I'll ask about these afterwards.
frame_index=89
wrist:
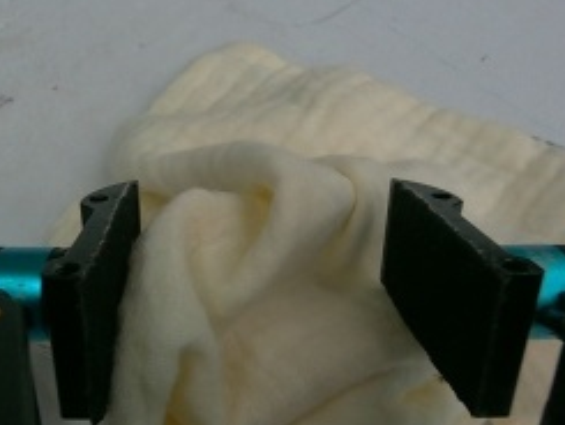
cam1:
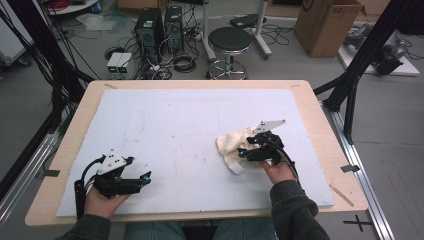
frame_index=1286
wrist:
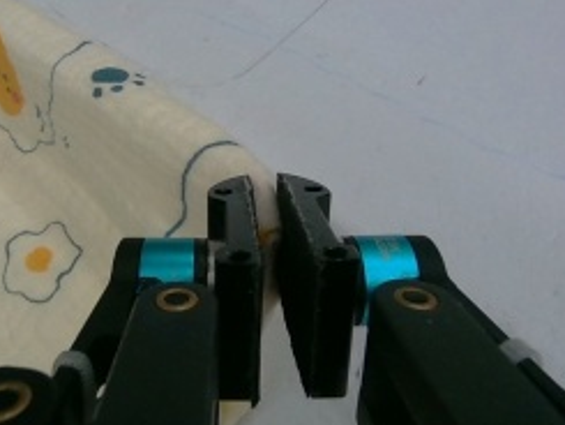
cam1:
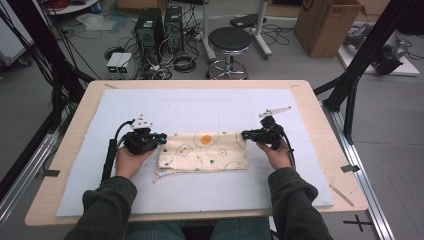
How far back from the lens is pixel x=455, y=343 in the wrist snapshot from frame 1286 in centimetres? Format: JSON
{"estimate_cm": 6.4}
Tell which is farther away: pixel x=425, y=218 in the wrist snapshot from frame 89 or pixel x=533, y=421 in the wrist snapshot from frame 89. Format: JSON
{"estimate": "pixel x=533, y=421 in the wrist snapshot from frame 89"}
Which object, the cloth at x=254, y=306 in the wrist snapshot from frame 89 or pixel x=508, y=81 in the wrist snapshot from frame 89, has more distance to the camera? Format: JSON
{"estimate": "pixel x=508, y=81 in the wrist snapshot from frame 89"}
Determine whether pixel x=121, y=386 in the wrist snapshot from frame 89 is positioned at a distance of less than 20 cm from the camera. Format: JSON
{"estimate": true}
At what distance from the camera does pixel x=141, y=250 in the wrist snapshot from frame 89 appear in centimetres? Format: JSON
{"estimate_cm": 9.5}
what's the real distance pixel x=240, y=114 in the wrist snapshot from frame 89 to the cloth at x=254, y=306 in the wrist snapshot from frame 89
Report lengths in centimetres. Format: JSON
{"estimate_cm": 7.6}
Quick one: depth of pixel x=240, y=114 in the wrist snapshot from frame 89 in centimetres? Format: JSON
{"estimate_cm": 16.1}
